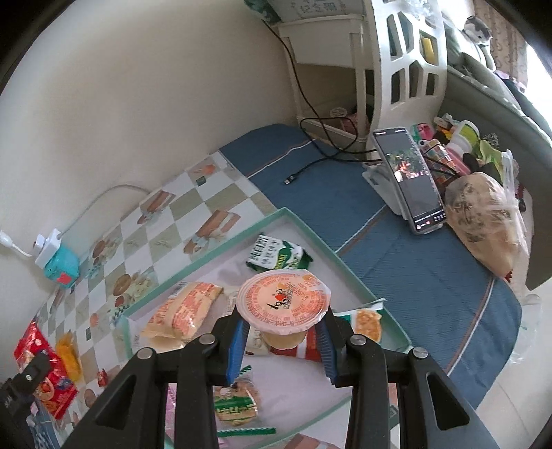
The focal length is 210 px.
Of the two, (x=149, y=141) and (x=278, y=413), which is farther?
(x=149, y=141)

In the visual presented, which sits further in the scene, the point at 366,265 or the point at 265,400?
the point at 366,265

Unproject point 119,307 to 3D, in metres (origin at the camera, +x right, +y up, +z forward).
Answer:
(-0.273, -0.110, 0.274)

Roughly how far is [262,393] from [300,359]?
0.058 m

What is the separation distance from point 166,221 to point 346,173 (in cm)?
34.3

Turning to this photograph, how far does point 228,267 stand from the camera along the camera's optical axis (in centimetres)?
27.9

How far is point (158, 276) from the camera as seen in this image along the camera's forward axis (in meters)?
0.294

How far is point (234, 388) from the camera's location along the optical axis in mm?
173

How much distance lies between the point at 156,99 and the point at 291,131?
12.70 inches

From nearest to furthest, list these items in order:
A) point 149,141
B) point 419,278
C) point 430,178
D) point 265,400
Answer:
point 265,400 → point 419,278 → point 430,178 → point 149,141

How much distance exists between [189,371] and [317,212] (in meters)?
0.278

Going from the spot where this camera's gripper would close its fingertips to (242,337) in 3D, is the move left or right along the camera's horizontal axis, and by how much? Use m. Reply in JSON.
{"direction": "left", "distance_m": 0.018}

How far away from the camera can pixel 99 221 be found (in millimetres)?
376

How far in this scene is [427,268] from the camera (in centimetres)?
22.7

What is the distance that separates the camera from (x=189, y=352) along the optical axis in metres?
0.070

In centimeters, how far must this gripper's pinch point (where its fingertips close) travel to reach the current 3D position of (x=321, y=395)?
13.5

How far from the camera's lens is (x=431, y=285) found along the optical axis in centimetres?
21.5

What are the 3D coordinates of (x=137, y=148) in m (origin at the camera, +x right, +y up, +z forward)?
(-0.311, 0.206, 0.352)

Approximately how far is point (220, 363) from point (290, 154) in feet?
1.331

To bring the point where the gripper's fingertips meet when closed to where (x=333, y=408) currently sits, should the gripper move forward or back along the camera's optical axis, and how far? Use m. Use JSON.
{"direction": "forward", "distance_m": 0.020}

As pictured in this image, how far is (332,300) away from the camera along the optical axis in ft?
0.759

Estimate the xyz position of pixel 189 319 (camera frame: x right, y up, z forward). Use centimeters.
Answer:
(-9.3, -7.8, 19.5)

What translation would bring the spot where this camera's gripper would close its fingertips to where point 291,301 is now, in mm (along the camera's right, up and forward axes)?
(5, 7, -24)

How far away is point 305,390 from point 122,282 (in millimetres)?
344

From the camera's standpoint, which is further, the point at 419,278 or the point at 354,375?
the point at 419,278

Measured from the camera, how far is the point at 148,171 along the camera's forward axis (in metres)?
0.402

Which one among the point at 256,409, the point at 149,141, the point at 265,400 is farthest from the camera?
the point at 149,141
